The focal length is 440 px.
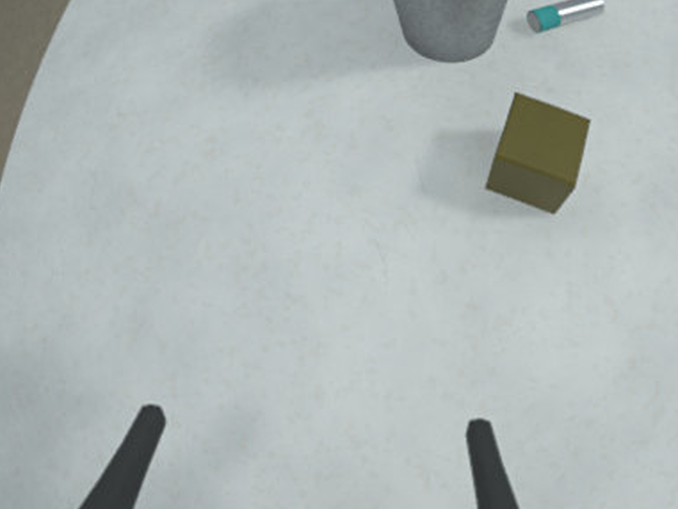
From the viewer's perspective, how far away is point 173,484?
0.639 feet

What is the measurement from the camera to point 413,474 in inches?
6.91

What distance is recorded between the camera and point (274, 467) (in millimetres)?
188

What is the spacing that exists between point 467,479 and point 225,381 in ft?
0.397

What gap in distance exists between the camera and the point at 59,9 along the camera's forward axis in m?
1.376

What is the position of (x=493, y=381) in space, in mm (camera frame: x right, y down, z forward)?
(67, 55, 179)

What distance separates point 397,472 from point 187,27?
0.983 ft

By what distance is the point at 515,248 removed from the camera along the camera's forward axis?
0.191 metres

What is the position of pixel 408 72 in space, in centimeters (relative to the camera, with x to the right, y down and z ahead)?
(3.6, -9.9, 22.5)

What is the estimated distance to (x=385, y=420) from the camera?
18.4cm

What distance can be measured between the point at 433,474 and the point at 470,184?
0.135 meters

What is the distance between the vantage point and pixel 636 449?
156mm

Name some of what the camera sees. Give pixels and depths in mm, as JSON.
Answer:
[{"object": "block", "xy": [538, 153], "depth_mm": 164}, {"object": "battery", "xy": [565, 13], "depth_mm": 204}]

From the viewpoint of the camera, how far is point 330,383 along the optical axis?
0.193m
